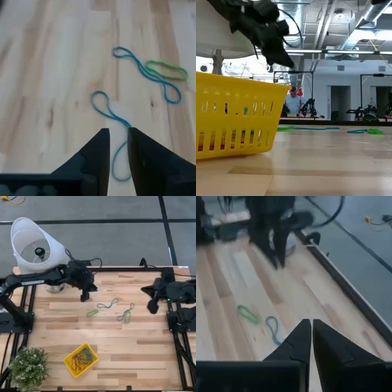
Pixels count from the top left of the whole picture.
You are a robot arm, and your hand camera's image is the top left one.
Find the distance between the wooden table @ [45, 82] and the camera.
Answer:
around 33.0 centimeters
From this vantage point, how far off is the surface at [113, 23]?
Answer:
around 40.5 centimeters
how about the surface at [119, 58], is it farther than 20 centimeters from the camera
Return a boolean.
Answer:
true
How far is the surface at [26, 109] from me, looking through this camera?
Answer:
around 30.3 centimeters
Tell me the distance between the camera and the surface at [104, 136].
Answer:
around 9.3 centimeters
